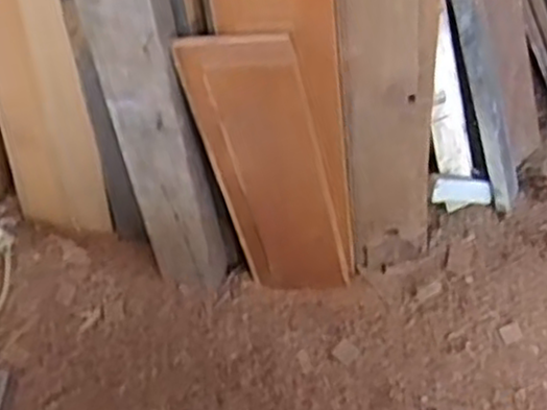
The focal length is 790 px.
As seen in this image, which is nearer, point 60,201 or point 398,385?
point 398,385

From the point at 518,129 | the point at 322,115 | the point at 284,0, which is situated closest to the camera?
the point at 284,0

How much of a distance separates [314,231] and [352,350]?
9.65 inches

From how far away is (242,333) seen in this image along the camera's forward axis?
1.54 m

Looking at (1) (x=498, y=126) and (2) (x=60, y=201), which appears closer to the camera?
(1) (x=498, y=126)

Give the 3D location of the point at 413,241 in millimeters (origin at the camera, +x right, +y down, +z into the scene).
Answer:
(278, 72, 1543)

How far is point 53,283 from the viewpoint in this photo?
1.66m

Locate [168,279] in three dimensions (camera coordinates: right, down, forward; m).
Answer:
(-0.199, 0.142, 1.630)

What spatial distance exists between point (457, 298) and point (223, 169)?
1.733 feet

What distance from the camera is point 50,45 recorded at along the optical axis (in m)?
1.45

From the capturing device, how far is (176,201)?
4.671 feet

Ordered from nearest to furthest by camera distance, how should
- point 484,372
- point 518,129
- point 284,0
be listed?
point 284,0 < point 484,372 < point 518,129

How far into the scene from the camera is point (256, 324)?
1.54 meters

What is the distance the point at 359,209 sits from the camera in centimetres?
146.1

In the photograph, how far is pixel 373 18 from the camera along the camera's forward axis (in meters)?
1.13

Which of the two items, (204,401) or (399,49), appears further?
(204,401)

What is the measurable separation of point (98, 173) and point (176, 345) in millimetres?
372

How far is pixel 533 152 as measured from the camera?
1.67 meters

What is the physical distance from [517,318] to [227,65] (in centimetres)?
75.0

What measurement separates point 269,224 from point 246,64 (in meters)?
0.35

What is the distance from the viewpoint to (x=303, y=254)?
148.6 cm

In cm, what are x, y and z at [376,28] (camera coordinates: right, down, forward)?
(15.3, -26.2, 114.4)

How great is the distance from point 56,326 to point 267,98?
677mm
